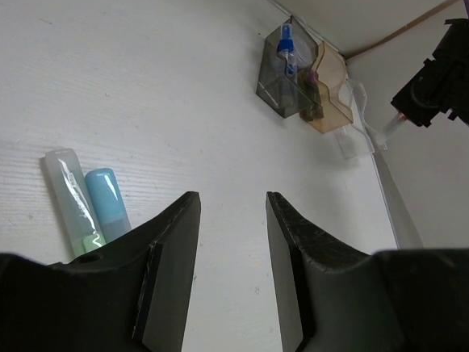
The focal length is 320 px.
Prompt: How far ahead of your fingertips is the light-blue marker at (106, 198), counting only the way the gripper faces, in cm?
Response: approximately 6.0 centimetres

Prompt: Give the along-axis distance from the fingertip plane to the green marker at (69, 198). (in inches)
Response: approximately 2.1 inches

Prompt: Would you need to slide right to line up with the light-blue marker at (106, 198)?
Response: no

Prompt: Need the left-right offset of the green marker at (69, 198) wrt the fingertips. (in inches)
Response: 5.2 inches left

